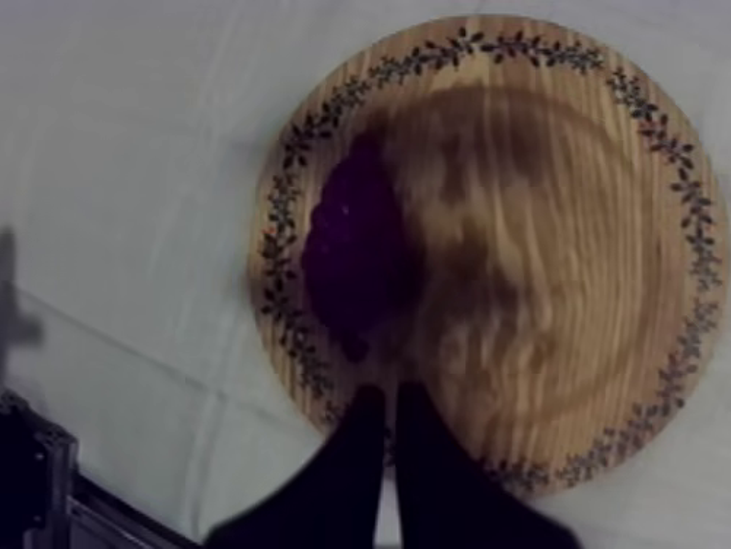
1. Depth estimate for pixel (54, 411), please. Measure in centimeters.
42.6 centimeters
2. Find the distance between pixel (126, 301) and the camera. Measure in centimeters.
40.4 centimeters
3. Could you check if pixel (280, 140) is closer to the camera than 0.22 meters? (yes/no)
no
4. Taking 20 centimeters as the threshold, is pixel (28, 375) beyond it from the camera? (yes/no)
yes
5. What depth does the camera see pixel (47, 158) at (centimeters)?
42.2 centimeters
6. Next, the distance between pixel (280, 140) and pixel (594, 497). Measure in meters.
0.314 meters
